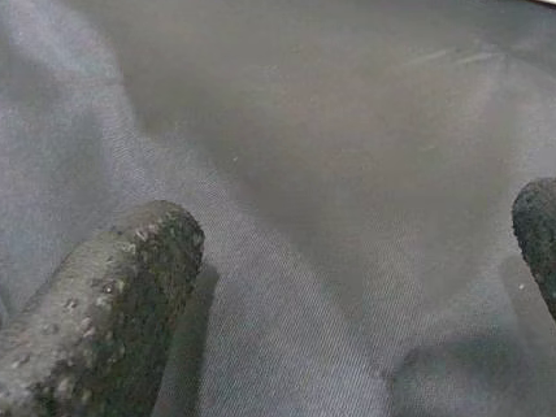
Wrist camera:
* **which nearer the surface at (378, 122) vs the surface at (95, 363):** The surface at (95, 363)
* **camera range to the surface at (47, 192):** 150 mm
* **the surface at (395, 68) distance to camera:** 188 mm
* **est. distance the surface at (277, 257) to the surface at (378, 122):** 63 mm
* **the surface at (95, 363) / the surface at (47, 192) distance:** 96 mm
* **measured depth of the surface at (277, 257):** 132 mm
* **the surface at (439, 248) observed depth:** 134 mm
